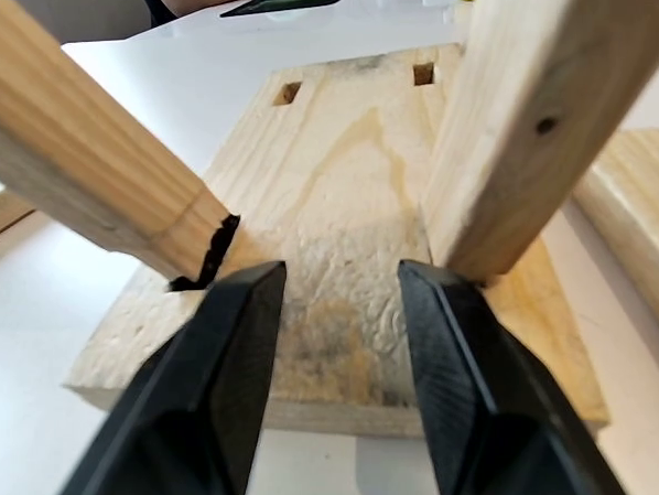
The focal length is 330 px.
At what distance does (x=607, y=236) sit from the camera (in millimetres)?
128

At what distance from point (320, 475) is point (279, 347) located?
37 mm

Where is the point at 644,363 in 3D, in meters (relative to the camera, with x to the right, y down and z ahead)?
(0.094, 0.035, 0.097)

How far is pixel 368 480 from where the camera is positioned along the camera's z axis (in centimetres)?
9.0

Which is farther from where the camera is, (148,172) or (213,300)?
(148,172)

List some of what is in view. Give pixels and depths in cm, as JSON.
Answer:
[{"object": "seat", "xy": [349, 189], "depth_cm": 13.9}]

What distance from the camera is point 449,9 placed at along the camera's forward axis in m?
0.384

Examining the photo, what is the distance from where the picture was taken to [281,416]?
0.315 feet

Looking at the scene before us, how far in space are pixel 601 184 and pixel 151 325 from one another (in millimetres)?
178

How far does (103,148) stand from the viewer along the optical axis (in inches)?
3.63

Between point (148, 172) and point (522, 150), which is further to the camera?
point (148, 172)

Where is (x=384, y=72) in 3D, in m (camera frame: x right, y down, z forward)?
(0.034, -0.109, 0.213)

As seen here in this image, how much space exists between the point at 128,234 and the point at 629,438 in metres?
0.151

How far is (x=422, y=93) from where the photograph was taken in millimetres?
187

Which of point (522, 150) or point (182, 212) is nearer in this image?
point (522, 150)

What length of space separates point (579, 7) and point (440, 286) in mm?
51

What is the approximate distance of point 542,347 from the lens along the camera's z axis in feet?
0.276

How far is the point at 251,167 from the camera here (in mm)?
171
